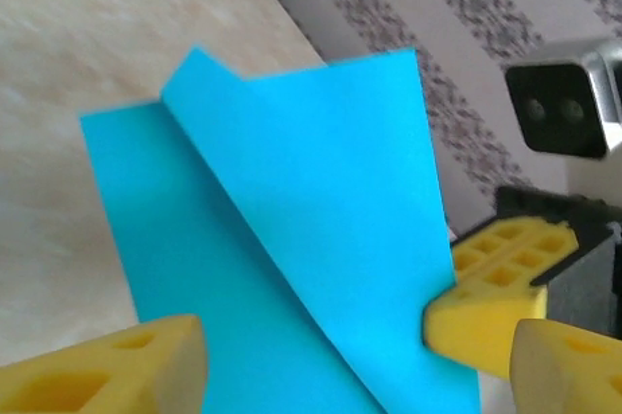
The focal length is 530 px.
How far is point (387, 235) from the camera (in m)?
0.162
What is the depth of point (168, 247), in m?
0.140
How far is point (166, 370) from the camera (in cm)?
7.6
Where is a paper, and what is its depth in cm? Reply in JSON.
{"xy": [275, 213], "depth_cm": 14.2}
